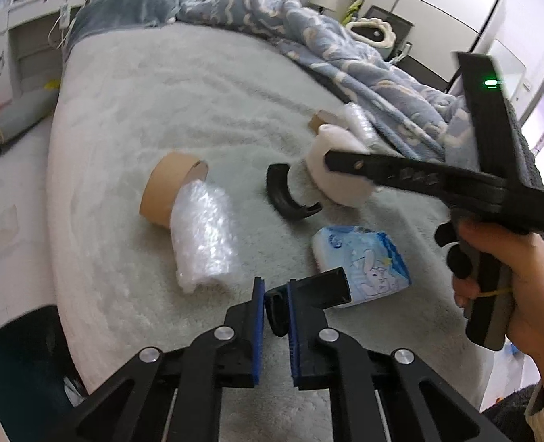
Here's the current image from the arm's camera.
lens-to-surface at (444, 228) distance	180 millimetres
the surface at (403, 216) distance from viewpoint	248 millimetres
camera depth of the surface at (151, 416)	45 millimetres
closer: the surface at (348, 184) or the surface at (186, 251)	the surface at (186, 251)
